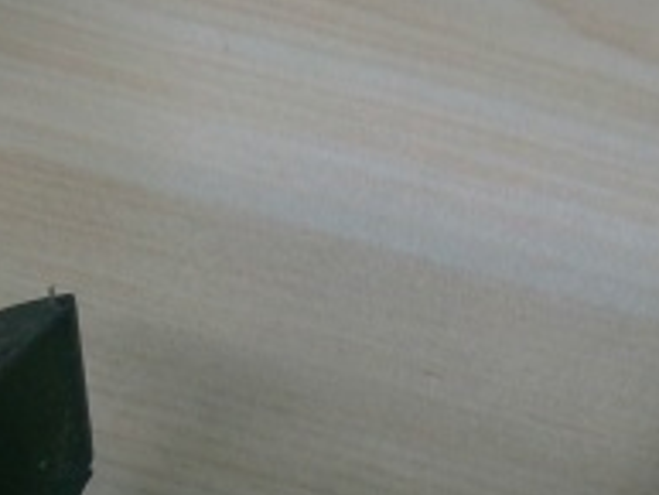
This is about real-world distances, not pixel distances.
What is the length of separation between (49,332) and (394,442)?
2.05 inches

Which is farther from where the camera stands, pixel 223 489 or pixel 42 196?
pixel 42 196

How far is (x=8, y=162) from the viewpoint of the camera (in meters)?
0.133

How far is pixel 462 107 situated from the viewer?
13.1 centimetres

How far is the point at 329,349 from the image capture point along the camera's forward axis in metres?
0.113

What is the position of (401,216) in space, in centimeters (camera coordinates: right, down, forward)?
(1.2, -0.5, 12.2)

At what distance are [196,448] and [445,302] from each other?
0.043 meters

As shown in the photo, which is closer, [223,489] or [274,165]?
[223,489]

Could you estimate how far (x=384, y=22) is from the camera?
0.141m

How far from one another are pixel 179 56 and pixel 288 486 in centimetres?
8.1

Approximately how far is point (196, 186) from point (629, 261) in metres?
0.073

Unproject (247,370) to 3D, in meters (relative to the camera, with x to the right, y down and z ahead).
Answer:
(-0.012, 0.019, 0.113)

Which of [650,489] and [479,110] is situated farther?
[479,110]

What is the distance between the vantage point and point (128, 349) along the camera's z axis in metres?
0.116

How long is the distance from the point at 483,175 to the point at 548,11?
0.039 metres

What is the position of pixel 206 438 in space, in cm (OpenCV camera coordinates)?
(-1.8, 2.8, 10.9)

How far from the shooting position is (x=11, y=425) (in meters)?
0.070

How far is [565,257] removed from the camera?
4.62 inches

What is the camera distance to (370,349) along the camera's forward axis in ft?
0.370

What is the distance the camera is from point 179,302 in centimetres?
11.9

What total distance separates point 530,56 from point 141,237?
76 millimetres
